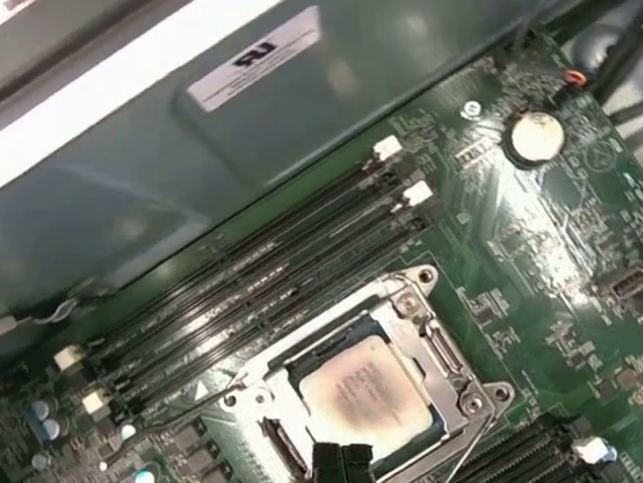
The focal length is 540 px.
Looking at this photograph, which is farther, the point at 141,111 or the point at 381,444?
the point at 381,444

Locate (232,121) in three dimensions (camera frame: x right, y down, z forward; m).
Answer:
(-0.022, -0.030, 0.134)

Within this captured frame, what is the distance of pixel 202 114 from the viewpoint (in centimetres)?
12.0

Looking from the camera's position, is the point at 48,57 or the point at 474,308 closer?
the point at 48,57

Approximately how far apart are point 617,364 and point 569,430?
38 millimetres

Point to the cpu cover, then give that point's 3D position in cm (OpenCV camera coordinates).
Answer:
(365,395), at (1.7, 6.0, 20.7)

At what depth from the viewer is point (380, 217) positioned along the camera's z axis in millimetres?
215

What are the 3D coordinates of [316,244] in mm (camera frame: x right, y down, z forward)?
(-2, 1, 219)

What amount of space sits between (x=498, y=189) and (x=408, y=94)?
2.06 inches

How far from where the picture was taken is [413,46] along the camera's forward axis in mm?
167

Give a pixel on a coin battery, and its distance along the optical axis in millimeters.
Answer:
(537, 136), 214 millimeters

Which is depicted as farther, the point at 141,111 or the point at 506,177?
the point at 506,177

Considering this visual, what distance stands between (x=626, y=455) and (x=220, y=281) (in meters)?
0.18

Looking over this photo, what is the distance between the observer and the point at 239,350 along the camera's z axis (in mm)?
217

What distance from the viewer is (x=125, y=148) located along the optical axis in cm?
11.3

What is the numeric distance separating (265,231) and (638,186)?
0.15 meters

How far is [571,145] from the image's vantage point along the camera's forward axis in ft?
0.72

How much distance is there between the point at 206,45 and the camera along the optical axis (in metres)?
0.07

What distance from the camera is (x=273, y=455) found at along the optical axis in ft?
0.70
